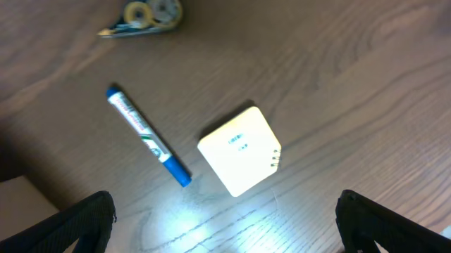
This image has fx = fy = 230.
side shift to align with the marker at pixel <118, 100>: Left: 11.6 cm
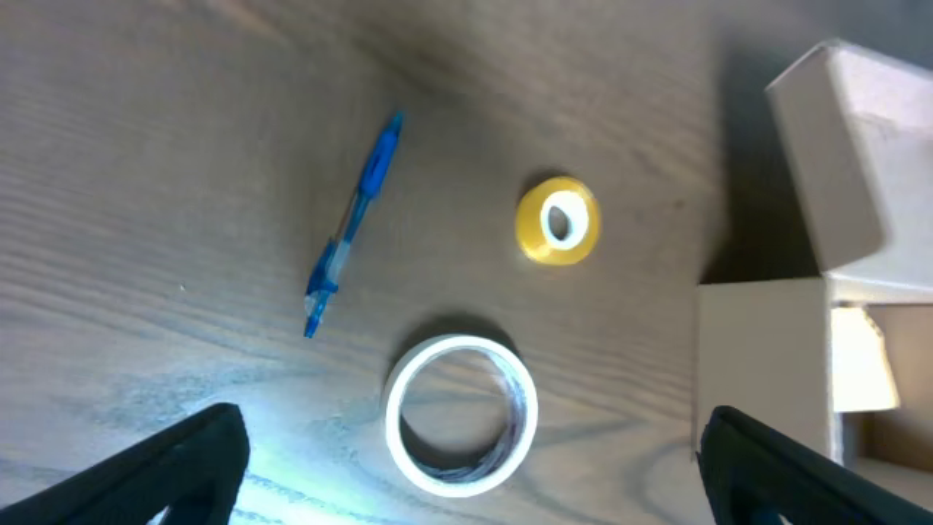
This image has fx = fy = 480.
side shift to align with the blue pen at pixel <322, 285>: Left: 8.2 cm
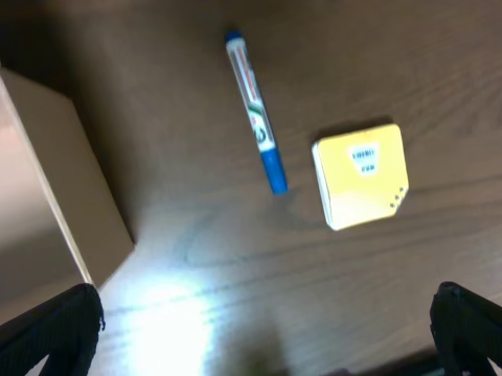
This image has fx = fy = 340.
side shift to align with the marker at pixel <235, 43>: Left: 2.4 cm
